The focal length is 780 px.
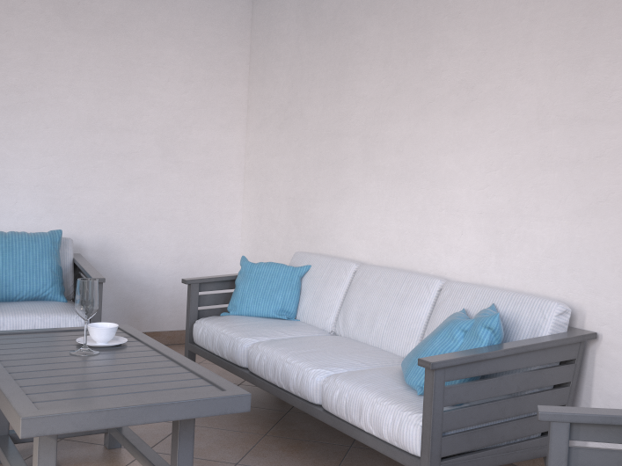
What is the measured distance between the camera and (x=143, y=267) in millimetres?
5309

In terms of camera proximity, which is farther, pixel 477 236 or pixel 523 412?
pixel 477 236

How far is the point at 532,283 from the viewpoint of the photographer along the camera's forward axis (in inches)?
130

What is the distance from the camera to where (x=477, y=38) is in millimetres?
3588

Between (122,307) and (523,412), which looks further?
(122,307)

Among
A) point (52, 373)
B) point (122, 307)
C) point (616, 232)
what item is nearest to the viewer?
point (52, 373)

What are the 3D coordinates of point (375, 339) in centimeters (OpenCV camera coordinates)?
(30, 50, 370)

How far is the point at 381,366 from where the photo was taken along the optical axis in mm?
3403

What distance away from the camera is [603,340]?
2.99 meters

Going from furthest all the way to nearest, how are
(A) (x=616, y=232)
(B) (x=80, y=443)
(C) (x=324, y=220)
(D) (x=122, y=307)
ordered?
(D) (x=122, y=307) → (C) (x=324, y=220) → (B) (x=80, y=443) → (A) (x=616, y=232)

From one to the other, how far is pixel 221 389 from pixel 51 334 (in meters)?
1.09

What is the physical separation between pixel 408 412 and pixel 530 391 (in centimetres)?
51

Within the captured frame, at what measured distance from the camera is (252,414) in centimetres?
392

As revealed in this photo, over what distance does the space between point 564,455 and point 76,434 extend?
2.04 metres

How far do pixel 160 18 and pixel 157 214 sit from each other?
4.37 ft

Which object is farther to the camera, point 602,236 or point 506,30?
point 506,30

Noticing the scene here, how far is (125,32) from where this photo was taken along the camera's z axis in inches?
201

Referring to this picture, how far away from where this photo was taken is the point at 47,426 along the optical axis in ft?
7.22

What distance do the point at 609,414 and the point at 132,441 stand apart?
185 cm

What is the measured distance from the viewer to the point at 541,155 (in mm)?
3257

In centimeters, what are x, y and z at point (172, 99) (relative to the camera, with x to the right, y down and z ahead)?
(-95, -91, 532)

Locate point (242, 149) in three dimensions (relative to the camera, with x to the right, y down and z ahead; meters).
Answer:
(-0.50, -0.61, 5.62)

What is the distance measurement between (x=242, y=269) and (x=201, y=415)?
2036 millimetres
